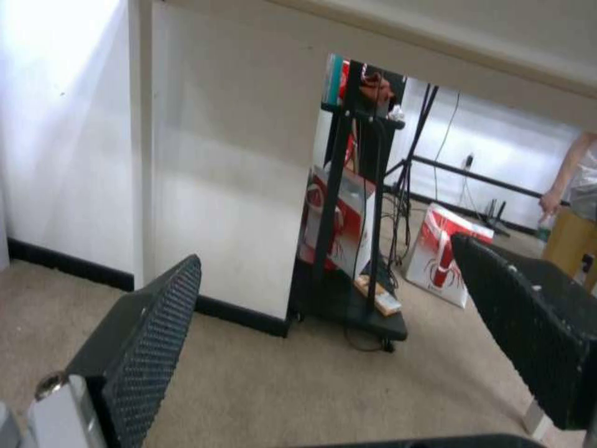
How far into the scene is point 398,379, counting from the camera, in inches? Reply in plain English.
Point 398,379 lies at roughly 37.8 in from the camera.
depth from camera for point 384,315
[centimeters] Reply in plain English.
In camera coordinates, point 384,315 has a depth of 106.7 cm.
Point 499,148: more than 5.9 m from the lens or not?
no
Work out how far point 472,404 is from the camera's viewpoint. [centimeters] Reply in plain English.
The estimated depth of point 472,404 from the camera is 95.6 cm.
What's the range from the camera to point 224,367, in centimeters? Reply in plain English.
The z-distance from the camera to point 224,367 is 83.0 cm.
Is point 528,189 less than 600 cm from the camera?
yes
